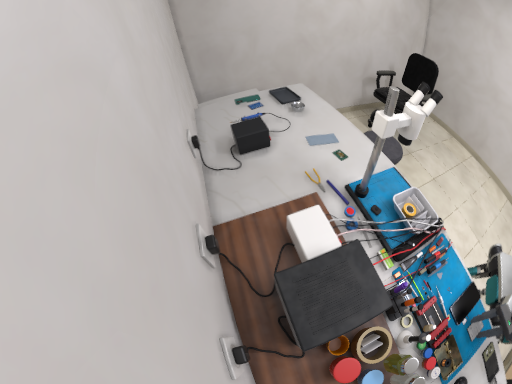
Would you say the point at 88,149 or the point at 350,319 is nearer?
the point at 88,149

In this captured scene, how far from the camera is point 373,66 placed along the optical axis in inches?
75.11

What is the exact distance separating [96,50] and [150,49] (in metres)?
0.334

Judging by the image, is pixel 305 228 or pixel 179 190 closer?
pixel 179 190

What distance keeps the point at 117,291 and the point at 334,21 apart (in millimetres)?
2369

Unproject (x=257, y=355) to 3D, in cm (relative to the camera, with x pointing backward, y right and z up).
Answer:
(-39.1, 0.4, -40.0)

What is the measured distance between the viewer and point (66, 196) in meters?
0.097

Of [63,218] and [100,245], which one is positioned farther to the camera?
[100,245]

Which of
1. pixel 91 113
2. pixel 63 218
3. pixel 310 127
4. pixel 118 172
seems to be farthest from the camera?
pixel 310 127

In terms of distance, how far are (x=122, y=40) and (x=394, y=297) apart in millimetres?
797

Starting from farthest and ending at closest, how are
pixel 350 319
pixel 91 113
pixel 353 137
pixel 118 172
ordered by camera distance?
pixel 353 137, pixel 350 319, pixel 118 172, pixel 91 113

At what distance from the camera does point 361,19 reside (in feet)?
4.672

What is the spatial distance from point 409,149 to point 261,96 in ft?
5.941

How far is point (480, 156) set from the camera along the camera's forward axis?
1507 millimetres

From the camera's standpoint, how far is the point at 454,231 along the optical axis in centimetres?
117.3

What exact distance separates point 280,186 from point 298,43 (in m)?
1.664

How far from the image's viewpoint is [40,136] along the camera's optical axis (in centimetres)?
7.6

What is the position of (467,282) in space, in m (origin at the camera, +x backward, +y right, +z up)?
(-0.370, 0.703, -0.301)

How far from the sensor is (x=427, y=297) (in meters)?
0.394

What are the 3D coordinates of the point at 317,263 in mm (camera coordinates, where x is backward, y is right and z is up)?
(-382, 123, -143)

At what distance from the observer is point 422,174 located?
1.596m

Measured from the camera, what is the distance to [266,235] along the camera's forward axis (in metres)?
0.601

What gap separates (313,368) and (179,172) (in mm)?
571
